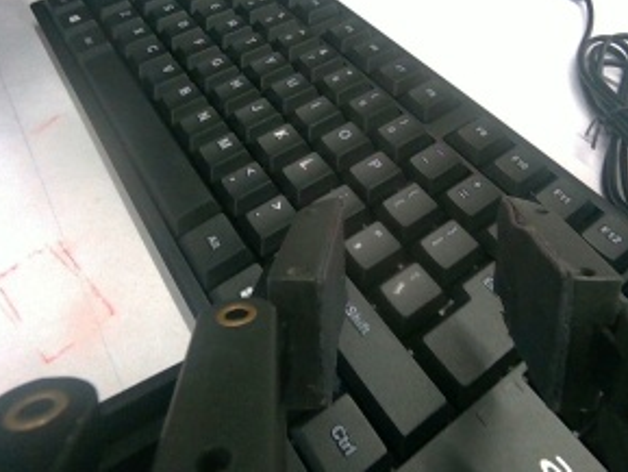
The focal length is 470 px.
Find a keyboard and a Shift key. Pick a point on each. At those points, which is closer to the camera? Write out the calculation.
Keyboard: pixel (264, 109), depth ~ 18.3 cm
Shift key: pixel (400, 401), depth ~ 11.8 cm
Compare the depths: 11.8 < 18.3
Closer to the camera: Shift key
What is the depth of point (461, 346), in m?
0.125
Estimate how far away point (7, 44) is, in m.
0.248
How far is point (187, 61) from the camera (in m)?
0.206
